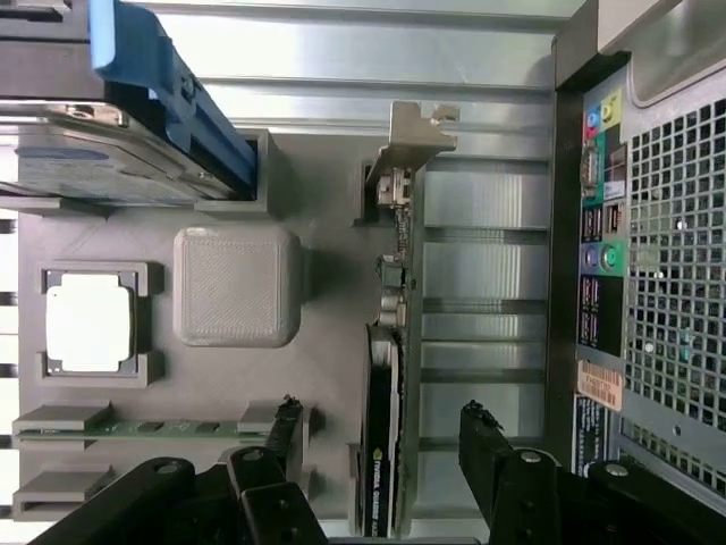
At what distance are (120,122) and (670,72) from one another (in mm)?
203

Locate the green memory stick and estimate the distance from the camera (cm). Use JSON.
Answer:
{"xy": [170, 427], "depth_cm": 22.9}

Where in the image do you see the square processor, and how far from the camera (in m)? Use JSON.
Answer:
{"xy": [91, 323], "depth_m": 0.225}

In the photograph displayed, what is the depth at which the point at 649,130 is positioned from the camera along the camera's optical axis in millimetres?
184

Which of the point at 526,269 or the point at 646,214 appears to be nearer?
the point at 646,214

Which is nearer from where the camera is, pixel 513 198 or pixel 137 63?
pixel 137 63

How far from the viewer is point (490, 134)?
251mm

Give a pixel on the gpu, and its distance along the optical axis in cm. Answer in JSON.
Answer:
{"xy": [386, 454], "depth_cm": 17.3}

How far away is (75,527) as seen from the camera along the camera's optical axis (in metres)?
0.075

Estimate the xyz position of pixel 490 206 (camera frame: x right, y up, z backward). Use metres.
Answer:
(0.073, 0.040, -0.252)

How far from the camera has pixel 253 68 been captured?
247 millimetres

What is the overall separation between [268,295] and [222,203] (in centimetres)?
11.4

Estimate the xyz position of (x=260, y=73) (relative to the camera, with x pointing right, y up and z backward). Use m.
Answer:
(-0.057, 0.114, -0.247)

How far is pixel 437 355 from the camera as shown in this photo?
25.4 cm

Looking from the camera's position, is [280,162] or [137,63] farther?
[280,162]

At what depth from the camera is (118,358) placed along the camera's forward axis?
0.226 m

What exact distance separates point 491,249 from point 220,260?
0.184 metres

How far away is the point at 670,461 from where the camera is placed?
0.603 ft

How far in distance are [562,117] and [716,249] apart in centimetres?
11.3

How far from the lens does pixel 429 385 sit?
9.99 inches
